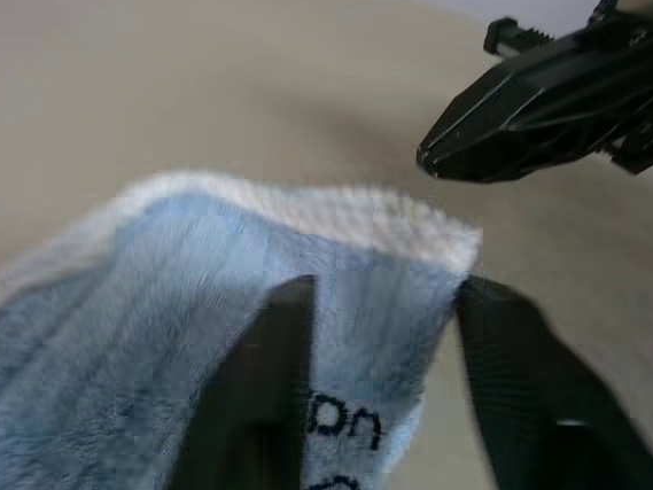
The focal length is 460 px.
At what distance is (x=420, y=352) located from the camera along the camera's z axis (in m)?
0.097

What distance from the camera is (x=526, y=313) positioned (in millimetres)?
81

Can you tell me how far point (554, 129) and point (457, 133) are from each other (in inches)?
0.92

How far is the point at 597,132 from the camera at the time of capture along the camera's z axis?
119 millimetres

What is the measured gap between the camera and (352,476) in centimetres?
9.3

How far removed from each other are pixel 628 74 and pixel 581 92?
0.015 m

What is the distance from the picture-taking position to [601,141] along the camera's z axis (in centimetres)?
12.2

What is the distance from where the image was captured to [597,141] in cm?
12.1

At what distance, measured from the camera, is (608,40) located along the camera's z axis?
0.393 ft

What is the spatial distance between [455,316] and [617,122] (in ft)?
0.240

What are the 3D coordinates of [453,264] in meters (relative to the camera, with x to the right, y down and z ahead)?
(0.030, 0.005, 0.106)

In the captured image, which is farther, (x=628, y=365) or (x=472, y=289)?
(x=628, y=365)

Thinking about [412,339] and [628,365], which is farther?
[628,365]

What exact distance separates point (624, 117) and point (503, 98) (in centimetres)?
3.7

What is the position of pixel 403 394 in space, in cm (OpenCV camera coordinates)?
(1.7, 3.3, 9.7)

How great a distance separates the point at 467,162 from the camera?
4.42 inches

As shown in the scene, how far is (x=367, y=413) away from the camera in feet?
0.320

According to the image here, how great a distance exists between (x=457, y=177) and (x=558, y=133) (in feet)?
0.088

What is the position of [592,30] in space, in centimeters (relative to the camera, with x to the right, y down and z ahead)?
(7.3, -5.9, 12.2)

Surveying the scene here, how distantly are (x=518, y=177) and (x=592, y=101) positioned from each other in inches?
0.98
